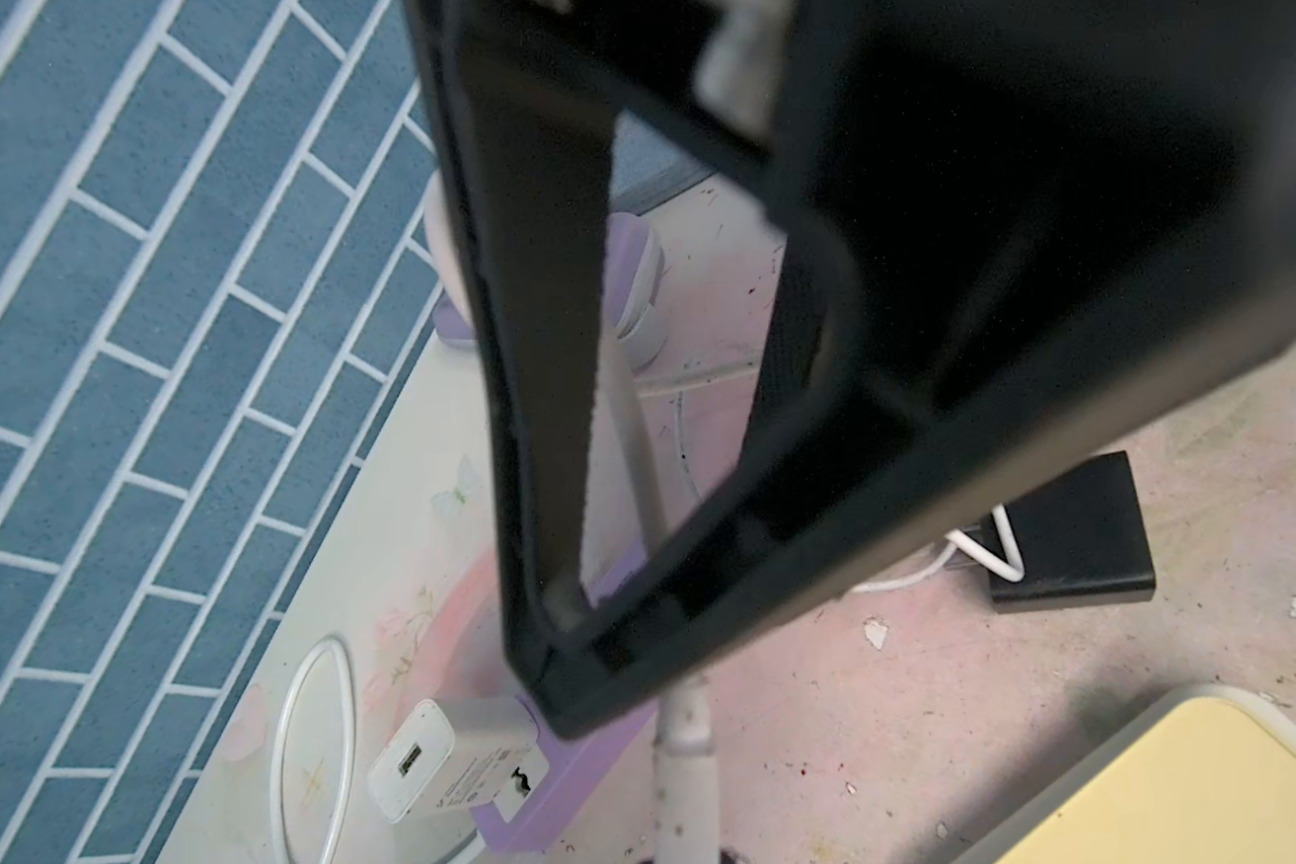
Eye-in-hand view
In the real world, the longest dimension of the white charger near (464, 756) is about 72 mm.
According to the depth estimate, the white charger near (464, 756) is 270 mm from the camera.
